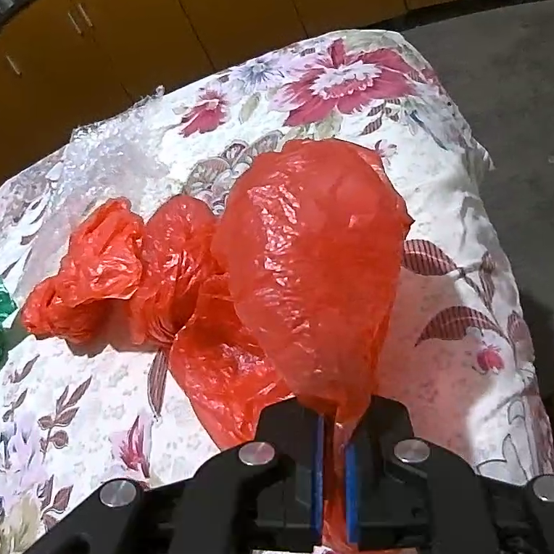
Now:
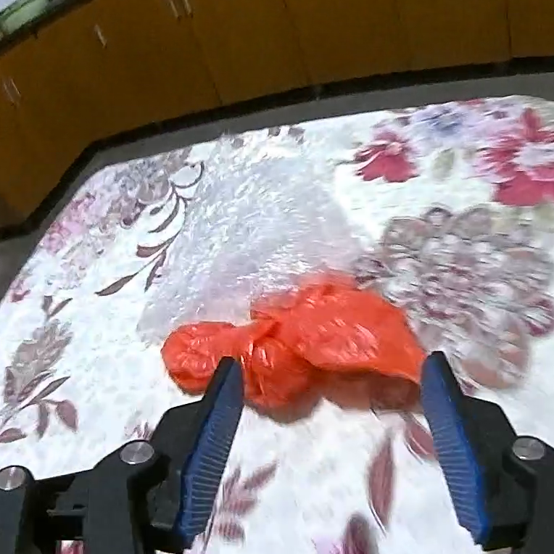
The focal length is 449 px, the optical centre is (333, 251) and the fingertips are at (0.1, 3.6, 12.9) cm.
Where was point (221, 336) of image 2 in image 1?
[52, 285]
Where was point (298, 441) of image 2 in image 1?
[106, 356]
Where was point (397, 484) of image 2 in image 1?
[167, 379]
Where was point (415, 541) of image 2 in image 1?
[178, 426]
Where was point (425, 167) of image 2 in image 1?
[234, 113]
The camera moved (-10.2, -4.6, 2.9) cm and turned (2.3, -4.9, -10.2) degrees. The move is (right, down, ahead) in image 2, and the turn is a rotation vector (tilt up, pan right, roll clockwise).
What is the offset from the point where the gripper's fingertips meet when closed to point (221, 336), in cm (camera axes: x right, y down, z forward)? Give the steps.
In image 1: (52, 285)
Lens distortion: too large to triangulate
Estimated depth ≈ 23.7 cm
Right of the camera ≈ -6.1 cm
Down from the camera ≈ 4.6 cm
Offset = (right, down, depth) - fingertips = (-6.1, 4.6, 23.7) - (0.1, 3.6, 12.9) = (-6.2, 1.0, 10.8) cm
Between the fingers? no
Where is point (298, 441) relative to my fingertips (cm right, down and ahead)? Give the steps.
In image 1: (106, 356)
Lens distortion: too large to triangulate
Estimated depth ≈ 20.4 cm
Right of the camera ≈ -1.7 cm
Down from the camera ≈ 9.2 cm
Offset = (right, down, depth) - fingertips = (-1.7, 9.2, 20.4) - (0.1, 3.6, 12.9) = (-1.8, 5.6, 7.5) cm
Between the fingers? no
